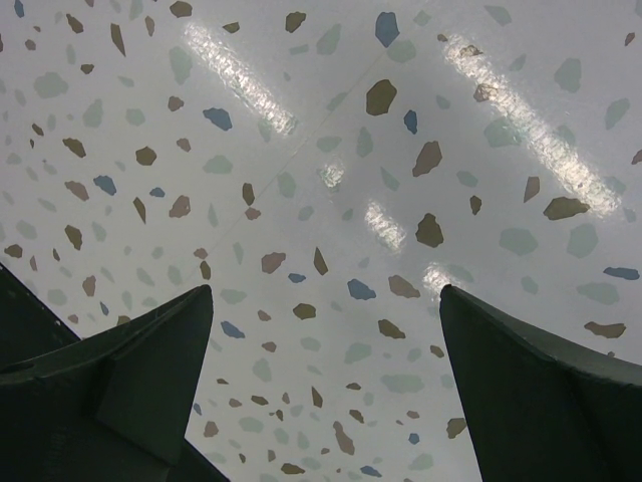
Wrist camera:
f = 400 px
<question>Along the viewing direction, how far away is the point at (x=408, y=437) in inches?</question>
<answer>10.8</answer>
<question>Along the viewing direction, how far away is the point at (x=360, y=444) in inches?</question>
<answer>11.3</answer>
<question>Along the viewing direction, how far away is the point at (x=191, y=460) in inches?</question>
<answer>13.5</answer>
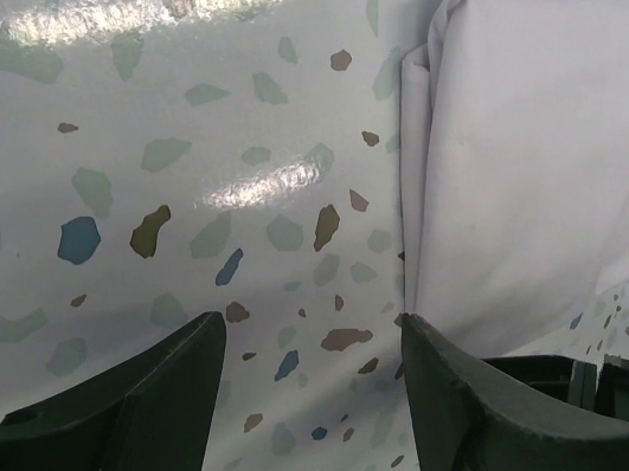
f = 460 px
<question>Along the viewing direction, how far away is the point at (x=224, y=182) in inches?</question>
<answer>6.7</answer>
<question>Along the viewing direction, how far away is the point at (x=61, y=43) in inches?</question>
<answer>5.3</answer>
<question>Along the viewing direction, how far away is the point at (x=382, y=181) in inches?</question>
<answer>8.3</answer>
